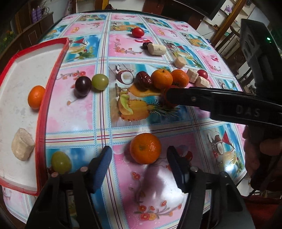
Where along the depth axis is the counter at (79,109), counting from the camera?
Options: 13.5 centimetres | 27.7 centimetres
13.5 centimetres

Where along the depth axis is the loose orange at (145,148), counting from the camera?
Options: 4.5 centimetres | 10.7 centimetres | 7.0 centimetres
10.7 centimetres

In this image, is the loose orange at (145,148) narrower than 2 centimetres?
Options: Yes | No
No

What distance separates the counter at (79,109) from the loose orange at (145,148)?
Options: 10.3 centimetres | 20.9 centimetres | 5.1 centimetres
10.3 centimetres

